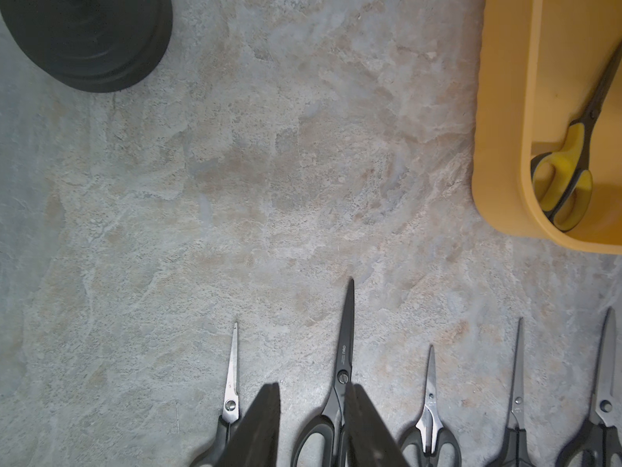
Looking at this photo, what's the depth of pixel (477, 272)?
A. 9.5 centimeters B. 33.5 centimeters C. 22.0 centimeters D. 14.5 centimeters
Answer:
C
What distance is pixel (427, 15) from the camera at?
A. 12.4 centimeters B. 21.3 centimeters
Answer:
B
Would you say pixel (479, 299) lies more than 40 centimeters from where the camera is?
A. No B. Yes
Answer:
A
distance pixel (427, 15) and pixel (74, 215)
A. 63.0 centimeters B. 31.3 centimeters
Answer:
B
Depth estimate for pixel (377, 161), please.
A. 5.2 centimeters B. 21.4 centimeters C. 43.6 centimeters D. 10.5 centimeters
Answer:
B
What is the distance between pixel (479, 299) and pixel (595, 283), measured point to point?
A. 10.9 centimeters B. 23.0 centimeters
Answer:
A
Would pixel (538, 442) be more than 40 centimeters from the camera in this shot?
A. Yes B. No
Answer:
B
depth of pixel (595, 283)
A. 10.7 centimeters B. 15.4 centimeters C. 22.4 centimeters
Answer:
C
